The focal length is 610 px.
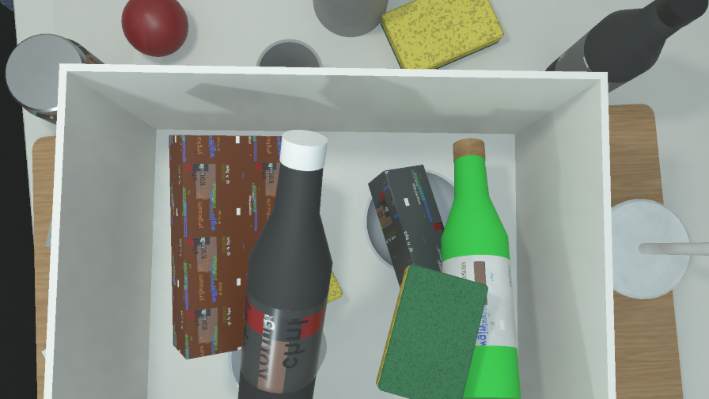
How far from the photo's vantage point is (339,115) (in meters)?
0.577

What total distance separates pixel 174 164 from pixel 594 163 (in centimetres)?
32.0

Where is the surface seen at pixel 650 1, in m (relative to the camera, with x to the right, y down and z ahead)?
(0.334, -0.224, 0.686)

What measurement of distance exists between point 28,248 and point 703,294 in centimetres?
102.3

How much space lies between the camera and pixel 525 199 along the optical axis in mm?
626

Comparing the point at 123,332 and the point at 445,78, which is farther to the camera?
the point at 123,332

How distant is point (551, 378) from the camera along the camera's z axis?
545 mm

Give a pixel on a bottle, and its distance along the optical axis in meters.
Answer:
(487,264), 0.513 meters

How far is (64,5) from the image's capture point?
667mm

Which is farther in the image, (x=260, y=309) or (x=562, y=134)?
(x=562, y=134)

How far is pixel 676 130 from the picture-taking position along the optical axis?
675 mm

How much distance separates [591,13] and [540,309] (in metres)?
0.342

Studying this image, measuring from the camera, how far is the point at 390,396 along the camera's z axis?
63.9cm

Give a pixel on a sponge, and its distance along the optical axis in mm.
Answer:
[431, 336], 467 mm

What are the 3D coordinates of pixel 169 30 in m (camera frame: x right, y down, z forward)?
(-0.186, -0.170, 0.612)

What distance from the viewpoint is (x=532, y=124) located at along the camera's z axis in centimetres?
60.6

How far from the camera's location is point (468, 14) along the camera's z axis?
2.142ft

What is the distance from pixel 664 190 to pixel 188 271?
0.516m

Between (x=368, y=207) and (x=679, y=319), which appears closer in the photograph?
(x=368, y=207)
